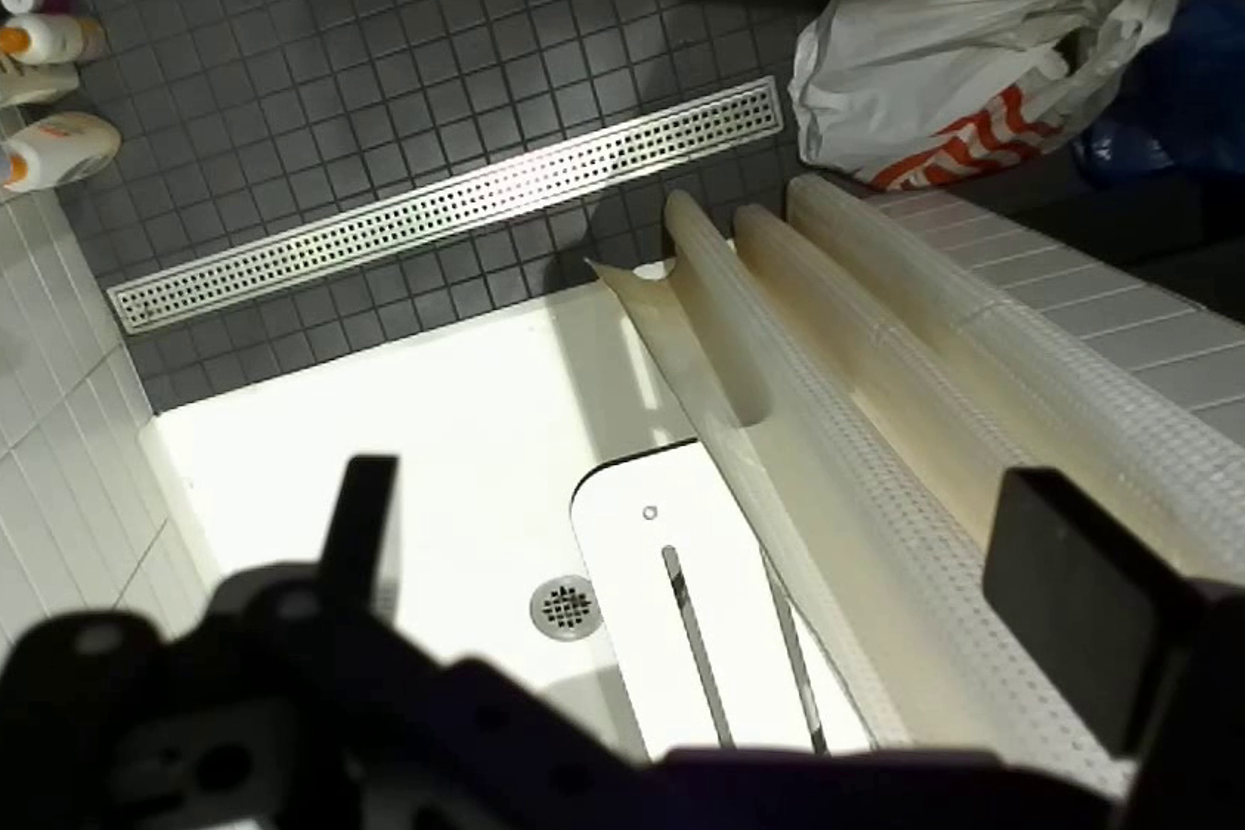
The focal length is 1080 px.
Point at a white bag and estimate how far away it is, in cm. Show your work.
Location: (969, 47)
Endpoints: (792, 97), (1178, 1)
Span in the image = √((1178 − 792)² + (97 − 1)²) = 398 px
True span ≈ 49.0 cm
Depth = focal length × true span ÷ span in the image = 1080 × 49.0 ÷ 398 = 133.0 cm
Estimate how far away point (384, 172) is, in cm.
158.9
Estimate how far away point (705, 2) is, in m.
1.507
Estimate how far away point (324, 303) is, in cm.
166.1
